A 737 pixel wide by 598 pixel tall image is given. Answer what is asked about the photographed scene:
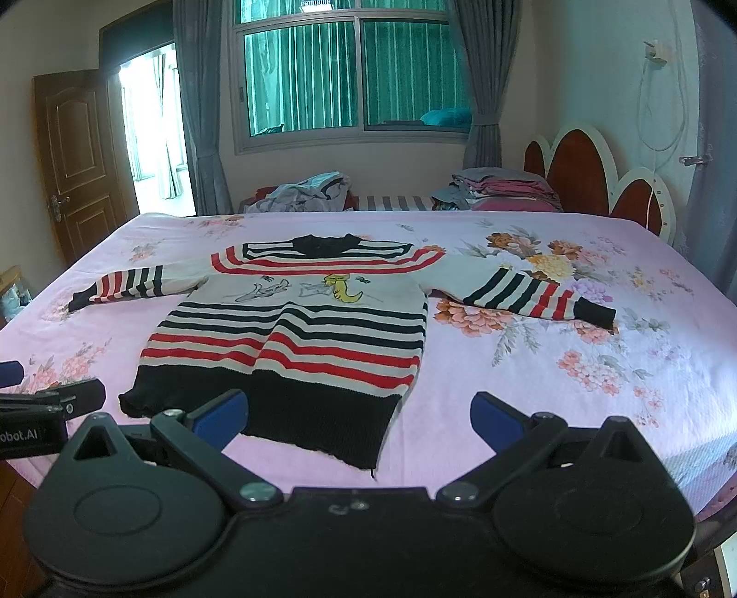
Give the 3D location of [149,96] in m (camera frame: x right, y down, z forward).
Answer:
(-2.578, -2.609, 2.903)

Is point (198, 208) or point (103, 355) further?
point (198, 208)

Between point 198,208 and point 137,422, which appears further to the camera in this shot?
point 198,208

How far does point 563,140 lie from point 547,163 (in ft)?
0.807

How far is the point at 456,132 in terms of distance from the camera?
2.077 metres

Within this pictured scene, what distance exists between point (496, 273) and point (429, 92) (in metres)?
2.104

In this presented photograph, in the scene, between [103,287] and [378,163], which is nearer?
[103,287]

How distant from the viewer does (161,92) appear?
290.8 cm

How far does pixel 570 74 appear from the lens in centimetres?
134.1

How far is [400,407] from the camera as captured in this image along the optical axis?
38.0 cm

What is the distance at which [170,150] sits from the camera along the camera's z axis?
3.344 m

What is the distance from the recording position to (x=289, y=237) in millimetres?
838

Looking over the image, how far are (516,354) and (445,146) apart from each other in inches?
81.39

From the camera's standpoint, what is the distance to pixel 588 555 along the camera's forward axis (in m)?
0.034

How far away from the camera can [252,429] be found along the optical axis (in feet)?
1.158

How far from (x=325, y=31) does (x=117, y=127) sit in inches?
72.75

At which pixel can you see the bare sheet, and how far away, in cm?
(576, 391), 37.5 cm

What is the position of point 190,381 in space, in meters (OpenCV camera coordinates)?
(-0.232, 0.091, 0.411)
